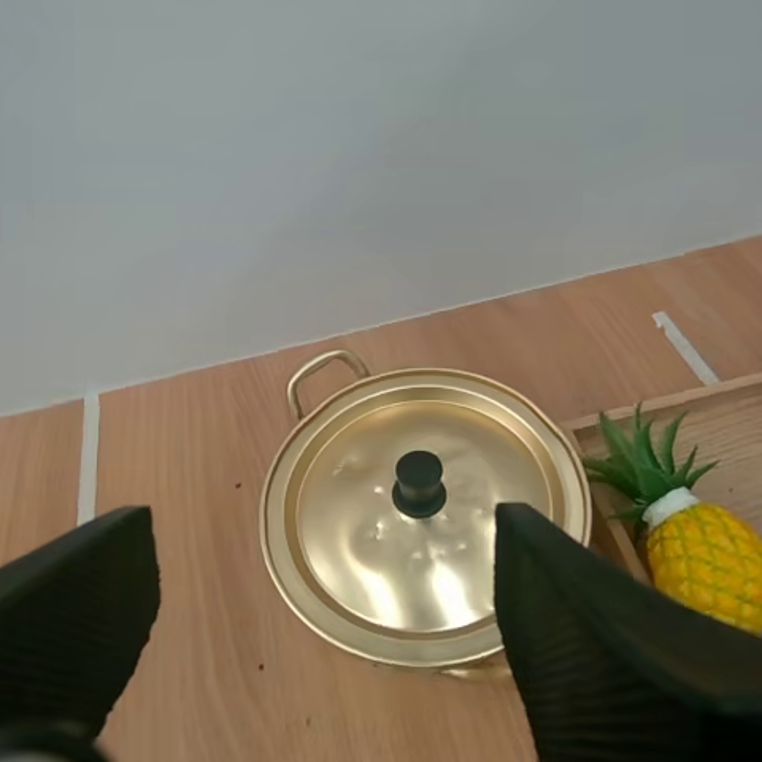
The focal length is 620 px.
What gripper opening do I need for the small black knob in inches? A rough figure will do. I'd estimate 1 inch.
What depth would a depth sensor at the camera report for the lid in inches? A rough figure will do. It's about 13 inches away.
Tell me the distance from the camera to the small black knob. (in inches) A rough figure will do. The camera is 12 inches from the small black knob.
